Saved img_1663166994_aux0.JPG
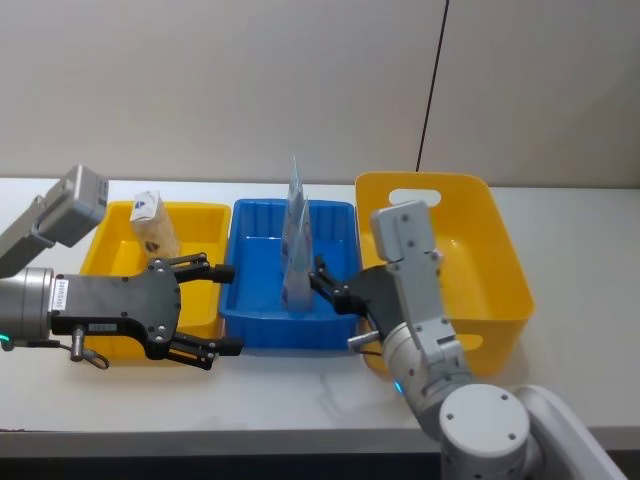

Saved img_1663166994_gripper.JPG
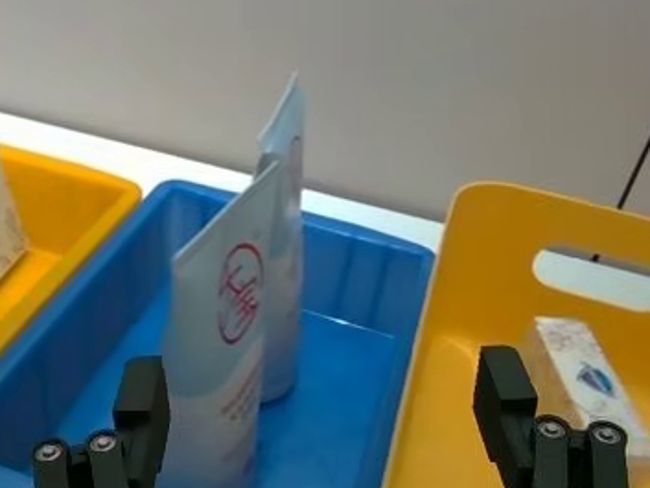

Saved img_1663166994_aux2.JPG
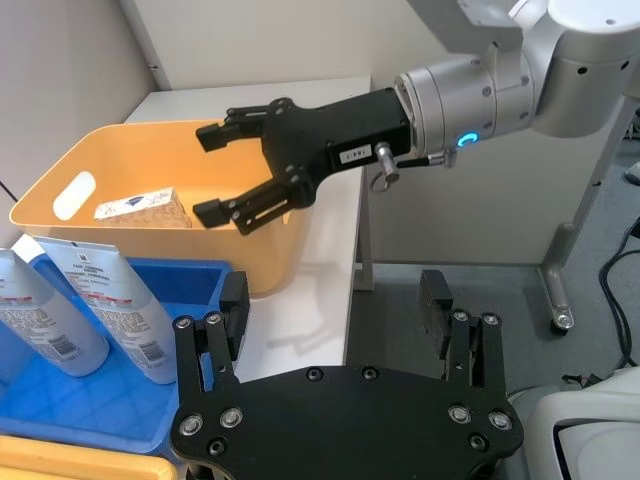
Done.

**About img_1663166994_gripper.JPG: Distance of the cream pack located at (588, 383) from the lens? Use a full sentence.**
From where the picture was taken, the cream pack located at (588, 383) is about 0.373 m away.

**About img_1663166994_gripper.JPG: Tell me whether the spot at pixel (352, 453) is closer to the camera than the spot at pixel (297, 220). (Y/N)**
N

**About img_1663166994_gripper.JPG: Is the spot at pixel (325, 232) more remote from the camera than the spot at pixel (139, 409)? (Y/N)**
Y

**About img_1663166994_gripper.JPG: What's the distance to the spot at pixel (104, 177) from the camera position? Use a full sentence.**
The estimated depth of the spot at pixel (104, 177) from the camera is 0.455 m.

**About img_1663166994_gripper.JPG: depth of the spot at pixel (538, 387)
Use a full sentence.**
The range from the camera to the spot at pixel (538, 387) is 0.396 m.

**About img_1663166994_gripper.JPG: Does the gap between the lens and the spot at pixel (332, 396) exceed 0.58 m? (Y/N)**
N

